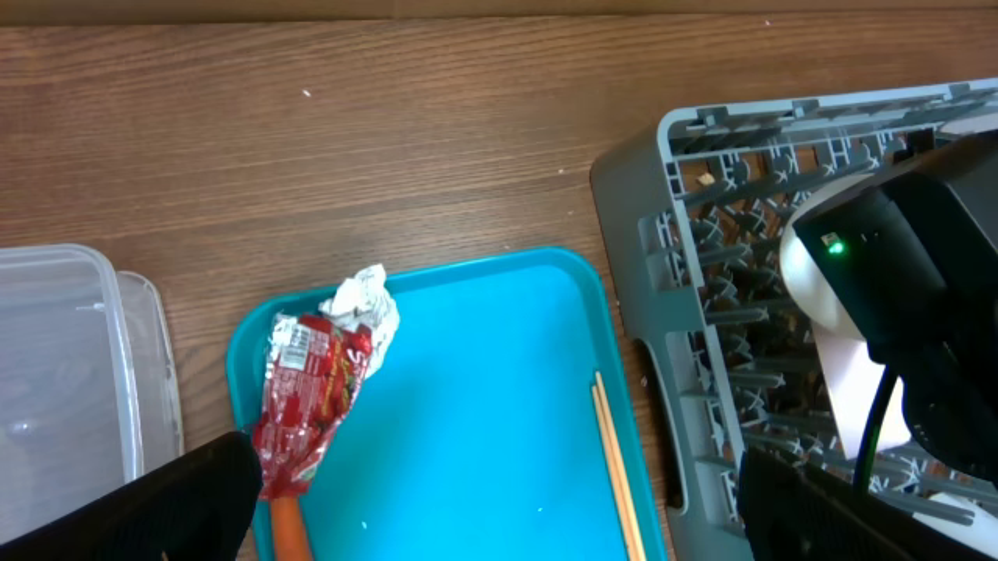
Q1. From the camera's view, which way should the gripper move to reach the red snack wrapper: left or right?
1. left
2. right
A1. 1

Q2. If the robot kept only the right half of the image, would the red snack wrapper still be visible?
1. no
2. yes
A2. 1

